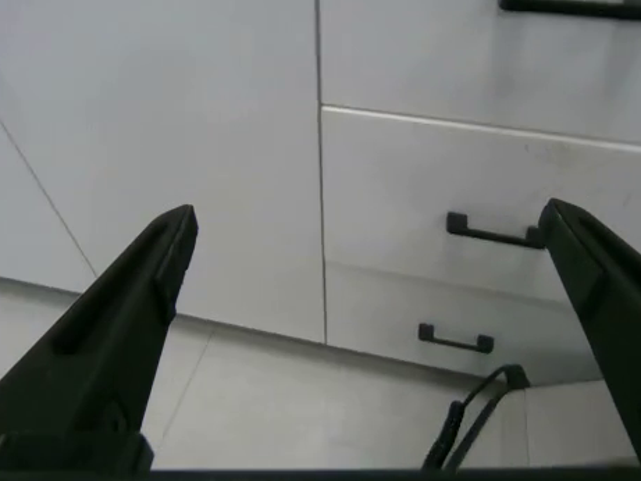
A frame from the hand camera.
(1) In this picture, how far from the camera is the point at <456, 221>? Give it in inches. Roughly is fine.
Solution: 18 inches
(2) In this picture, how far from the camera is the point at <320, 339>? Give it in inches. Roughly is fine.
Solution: 28 inches
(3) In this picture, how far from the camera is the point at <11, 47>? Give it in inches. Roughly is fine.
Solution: 18 inches
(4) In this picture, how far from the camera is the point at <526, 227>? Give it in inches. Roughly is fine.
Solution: 18 inches
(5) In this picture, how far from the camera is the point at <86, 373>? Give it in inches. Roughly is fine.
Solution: 3 inches
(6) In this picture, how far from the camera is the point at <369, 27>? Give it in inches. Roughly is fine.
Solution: 14 inches
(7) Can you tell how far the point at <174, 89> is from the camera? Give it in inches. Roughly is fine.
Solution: 18 inches
